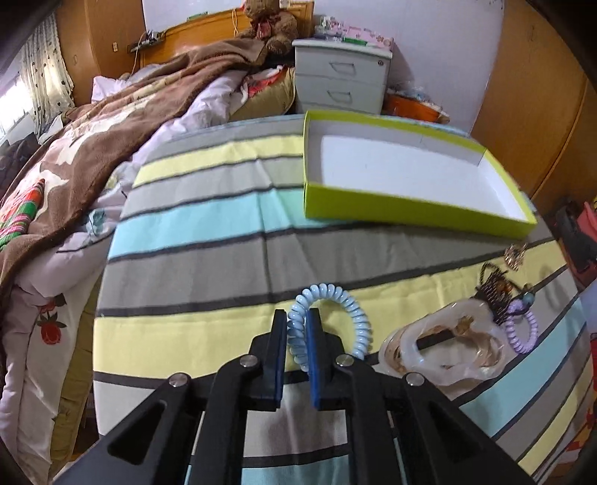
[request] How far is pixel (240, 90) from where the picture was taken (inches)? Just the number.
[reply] 25.4
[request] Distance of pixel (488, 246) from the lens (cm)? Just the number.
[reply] 17.2
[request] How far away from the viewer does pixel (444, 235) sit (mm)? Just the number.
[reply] 177
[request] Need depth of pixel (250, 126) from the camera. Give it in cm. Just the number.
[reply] 27.6
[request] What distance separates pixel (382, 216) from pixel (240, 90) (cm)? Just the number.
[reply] 77.7
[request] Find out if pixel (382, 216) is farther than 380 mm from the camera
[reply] Nope
